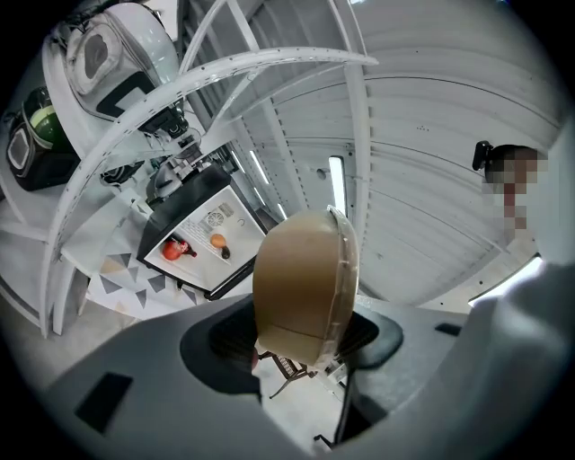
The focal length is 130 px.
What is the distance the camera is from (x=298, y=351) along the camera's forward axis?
3.28 inches

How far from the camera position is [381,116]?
1028 mm

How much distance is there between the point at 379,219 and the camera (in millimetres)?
2061

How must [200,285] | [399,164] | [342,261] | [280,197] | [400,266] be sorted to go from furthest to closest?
[280,197] > [400,266] > [399,164] > [200,285] > [342,261]

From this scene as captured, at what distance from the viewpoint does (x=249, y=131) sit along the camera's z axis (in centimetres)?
361.2

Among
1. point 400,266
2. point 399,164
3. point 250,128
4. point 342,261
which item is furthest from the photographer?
point 250,128

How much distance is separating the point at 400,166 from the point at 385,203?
25.21 inches

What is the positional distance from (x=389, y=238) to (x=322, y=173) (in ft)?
5.427

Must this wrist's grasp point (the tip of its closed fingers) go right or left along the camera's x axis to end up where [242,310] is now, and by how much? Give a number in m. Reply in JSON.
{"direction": "left", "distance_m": 0.040}

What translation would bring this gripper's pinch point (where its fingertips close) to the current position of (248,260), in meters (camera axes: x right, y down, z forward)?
(-0.215, 0.116, 0.557)

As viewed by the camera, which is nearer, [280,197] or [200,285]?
[200,285]

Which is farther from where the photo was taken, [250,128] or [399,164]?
[250,128]

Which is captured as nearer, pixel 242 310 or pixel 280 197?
pixel 242 310

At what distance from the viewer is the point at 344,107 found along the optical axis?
4.183 ft

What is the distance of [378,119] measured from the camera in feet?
3.545

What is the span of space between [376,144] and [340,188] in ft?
2.529

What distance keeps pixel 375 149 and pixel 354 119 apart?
0.465 metres

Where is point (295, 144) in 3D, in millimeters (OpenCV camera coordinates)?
(125, -1736, 2546)

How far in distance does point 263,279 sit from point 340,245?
0.057 m

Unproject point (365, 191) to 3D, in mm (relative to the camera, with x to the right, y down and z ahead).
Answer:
(1132, -540, 1833)

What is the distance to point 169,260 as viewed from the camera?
45.5 centimetres

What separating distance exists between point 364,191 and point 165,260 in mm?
2228

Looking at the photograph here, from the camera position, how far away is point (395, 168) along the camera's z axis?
131.2cm

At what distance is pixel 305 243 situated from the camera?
8.9 cm

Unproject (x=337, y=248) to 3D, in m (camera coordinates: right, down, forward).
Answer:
(0.030, 0.013, 0.081)

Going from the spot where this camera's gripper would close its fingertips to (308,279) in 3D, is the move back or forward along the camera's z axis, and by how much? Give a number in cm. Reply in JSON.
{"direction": "back", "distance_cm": 3.0}

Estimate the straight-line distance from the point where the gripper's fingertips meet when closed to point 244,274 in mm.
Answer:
589
